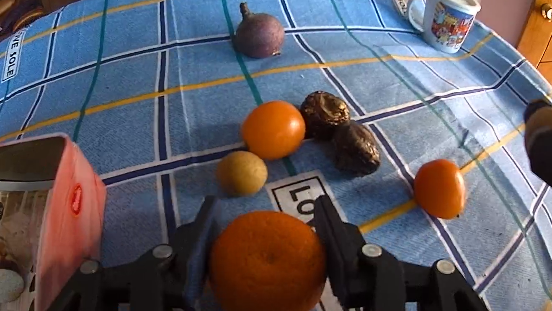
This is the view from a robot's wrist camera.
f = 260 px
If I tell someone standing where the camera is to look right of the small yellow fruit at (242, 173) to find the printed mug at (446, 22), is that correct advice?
Yes.
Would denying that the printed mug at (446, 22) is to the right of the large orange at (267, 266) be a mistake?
Yes.
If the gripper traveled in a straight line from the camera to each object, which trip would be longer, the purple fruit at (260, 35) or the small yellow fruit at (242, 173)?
The purple fruit.
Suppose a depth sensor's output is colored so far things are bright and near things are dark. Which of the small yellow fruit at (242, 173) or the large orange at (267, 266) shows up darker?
The large orange.
